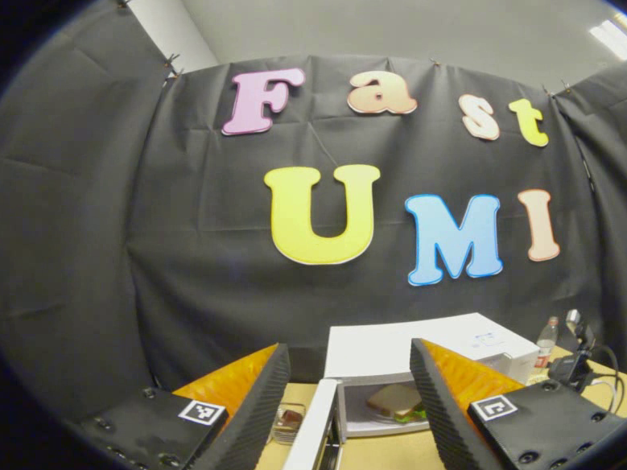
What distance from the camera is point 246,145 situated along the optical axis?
79.4 centimetres

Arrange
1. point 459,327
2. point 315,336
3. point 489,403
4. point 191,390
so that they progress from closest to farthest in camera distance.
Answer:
point 489,403
point 191,390
point 459,327
point 315,336

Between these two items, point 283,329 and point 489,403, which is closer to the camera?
point 489,403

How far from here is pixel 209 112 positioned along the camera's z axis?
0.820 m

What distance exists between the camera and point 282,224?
0.745 meters

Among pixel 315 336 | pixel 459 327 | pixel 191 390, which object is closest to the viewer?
pixel 191 390

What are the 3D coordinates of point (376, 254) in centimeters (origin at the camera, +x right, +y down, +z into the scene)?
(18.2, 6.6, 73.3)

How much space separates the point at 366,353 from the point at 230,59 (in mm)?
2810

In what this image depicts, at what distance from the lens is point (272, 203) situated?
75.7 cm

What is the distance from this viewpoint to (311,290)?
720 millimetres

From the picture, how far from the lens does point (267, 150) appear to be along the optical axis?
791mm

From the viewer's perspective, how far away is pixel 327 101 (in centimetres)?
80.9

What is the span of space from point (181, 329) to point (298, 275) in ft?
1.473

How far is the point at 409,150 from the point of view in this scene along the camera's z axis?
30.16 inches

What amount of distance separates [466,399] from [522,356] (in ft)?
1.454

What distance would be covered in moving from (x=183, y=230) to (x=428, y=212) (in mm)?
769

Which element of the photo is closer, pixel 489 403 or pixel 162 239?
pixel 489 403

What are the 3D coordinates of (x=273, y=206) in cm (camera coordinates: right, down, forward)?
(-12.1, -9.5, 75.4)

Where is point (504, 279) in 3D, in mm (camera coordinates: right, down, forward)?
(657, 185, 705)

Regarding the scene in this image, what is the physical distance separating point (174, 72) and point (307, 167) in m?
0.974

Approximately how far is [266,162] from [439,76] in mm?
812

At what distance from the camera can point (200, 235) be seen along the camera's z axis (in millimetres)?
741

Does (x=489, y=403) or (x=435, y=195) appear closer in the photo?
(x=489, y=403)
